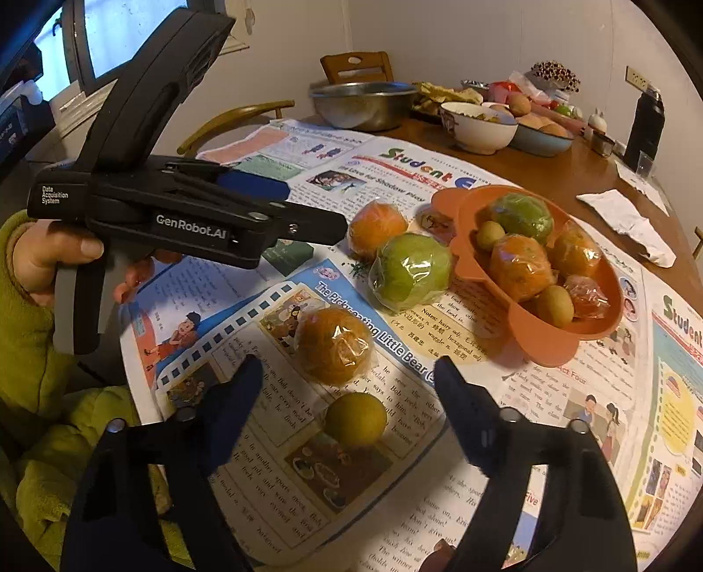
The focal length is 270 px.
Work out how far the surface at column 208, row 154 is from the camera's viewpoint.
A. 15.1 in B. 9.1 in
A

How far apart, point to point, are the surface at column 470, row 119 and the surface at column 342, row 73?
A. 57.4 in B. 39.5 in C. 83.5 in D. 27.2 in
B

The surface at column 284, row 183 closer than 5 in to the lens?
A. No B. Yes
A

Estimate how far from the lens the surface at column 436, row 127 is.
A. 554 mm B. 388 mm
B

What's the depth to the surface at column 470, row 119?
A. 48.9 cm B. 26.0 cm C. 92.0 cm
B

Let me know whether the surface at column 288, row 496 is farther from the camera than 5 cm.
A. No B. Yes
B

